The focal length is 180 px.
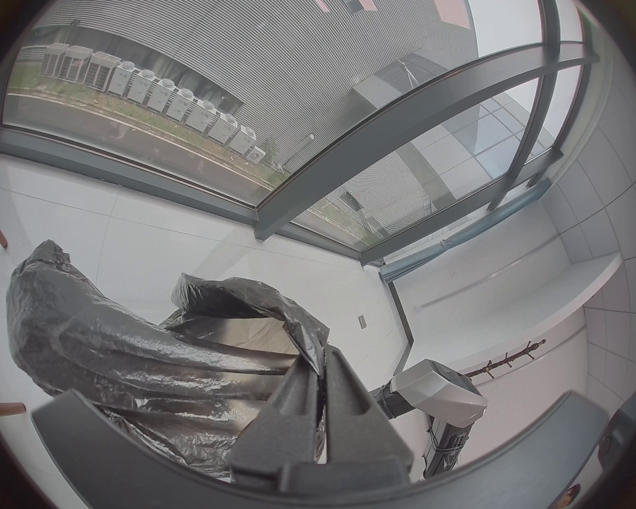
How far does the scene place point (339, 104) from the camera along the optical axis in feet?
1.661

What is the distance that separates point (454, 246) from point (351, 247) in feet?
4.742

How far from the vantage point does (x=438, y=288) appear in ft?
7.160

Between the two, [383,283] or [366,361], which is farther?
[383,283]

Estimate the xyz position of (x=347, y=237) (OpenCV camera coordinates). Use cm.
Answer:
(24.8, -14.0, 149.0)

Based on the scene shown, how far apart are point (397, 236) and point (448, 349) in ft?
5.780

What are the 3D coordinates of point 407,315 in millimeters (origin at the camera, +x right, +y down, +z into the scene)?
(1291, 872, 2363)

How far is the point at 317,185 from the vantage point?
2.225 feet

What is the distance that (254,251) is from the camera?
2.735ft

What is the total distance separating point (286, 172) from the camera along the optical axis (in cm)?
71.5

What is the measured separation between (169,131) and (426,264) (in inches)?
110.27

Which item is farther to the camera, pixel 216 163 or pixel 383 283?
pixel 383 283

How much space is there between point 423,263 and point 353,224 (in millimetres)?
1423

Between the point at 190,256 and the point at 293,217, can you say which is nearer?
the point at 190,256

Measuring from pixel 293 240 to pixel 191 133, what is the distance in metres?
0.817

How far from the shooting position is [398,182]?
3.297 ft

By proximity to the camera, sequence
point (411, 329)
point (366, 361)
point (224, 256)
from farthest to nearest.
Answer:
point (411, 329) → point (366, 361) → point (224, 256)

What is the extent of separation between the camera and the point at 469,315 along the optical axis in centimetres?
191.1

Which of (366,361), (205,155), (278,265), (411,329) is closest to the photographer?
(205,155)

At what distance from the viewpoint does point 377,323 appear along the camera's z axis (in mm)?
1742

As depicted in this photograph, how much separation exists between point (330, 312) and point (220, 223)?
2.766 ft

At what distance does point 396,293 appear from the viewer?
248.9 centimetres

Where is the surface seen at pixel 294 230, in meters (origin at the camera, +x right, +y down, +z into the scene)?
(-0.146, -0.147, 1.123)
